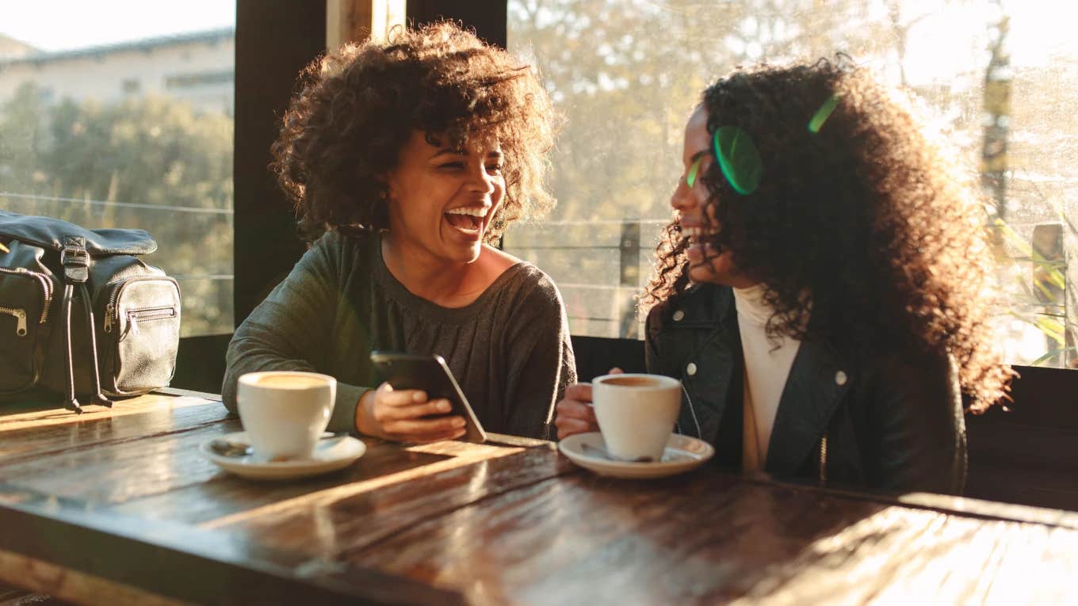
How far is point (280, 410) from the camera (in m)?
0.995
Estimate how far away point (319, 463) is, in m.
0.983
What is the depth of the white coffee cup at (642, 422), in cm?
100.4
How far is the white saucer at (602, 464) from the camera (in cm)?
104.3
